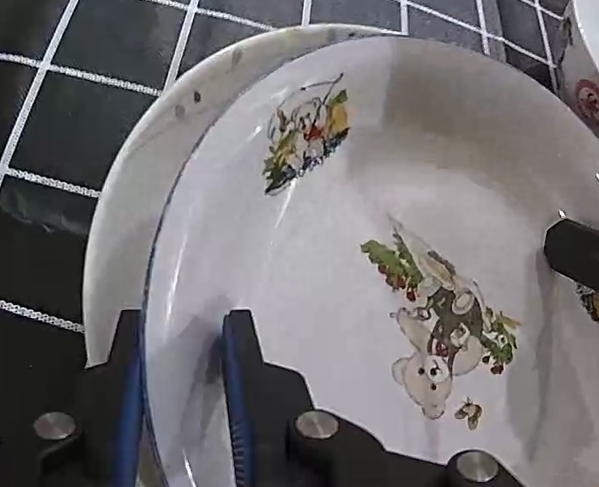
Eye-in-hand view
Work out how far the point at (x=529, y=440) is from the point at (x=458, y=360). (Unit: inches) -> 1.7 in
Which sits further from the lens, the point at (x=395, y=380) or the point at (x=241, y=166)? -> the point at (x=395, y=380)
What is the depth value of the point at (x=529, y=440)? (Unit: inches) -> 6.3 in
